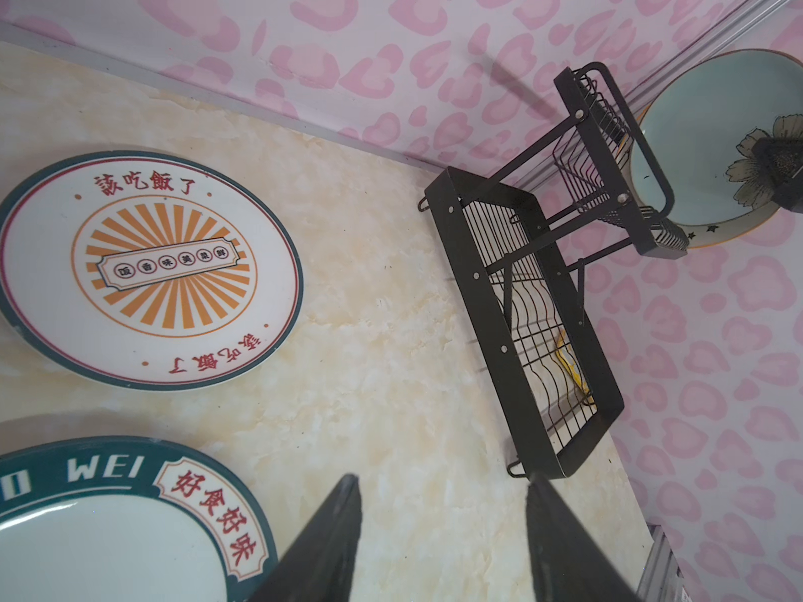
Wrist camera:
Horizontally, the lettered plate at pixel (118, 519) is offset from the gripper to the left.
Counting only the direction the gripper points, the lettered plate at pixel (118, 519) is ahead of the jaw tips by 0.061 m.
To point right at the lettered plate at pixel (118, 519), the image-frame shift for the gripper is down.
